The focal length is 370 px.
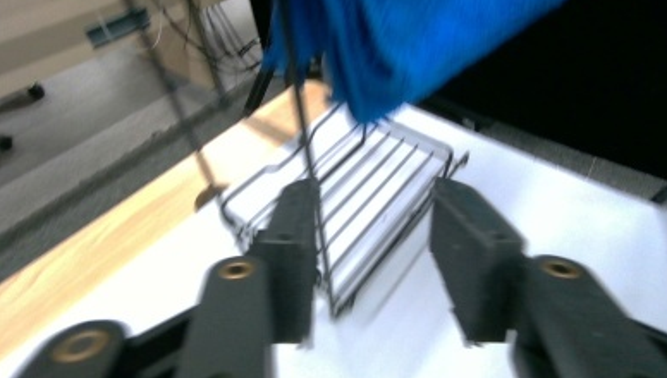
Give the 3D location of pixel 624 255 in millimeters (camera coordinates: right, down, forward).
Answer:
(265, 60, 335)

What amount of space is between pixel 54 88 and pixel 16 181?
0.59m

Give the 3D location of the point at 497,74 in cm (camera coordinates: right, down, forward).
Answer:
(52.5, -36.6, 118.2)

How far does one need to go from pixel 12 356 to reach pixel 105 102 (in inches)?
61.36

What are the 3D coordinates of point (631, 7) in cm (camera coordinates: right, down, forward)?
(71.2, -43.3, 87.8)

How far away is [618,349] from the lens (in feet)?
0.16

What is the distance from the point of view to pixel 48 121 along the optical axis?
4.916 feet

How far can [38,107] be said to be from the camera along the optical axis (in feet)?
5.13

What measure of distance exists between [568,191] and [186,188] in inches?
16.41

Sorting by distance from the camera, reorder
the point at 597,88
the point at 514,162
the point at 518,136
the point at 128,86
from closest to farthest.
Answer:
1. the point at 514,162
2. the point at 597,88
3. the point at 518,136
4. the point at 128,86

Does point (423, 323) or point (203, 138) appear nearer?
point (423, 323)

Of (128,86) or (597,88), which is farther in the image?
(128,86)

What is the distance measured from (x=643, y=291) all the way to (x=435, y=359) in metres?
0.19

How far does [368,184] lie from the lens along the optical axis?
40.3cm

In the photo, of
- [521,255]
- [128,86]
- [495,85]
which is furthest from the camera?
[128,86]

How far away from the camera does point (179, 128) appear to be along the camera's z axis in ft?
4.77

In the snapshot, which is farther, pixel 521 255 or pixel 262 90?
pixel 262 90

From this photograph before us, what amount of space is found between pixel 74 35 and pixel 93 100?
0.54 m

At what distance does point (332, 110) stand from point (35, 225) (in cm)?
116.2

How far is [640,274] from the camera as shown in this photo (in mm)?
322

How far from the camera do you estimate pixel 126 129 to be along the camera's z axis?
1.45 m

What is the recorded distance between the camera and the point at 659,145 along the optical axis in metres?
1.06

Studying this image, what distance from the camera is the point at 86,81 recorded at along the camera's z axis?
1689 mm
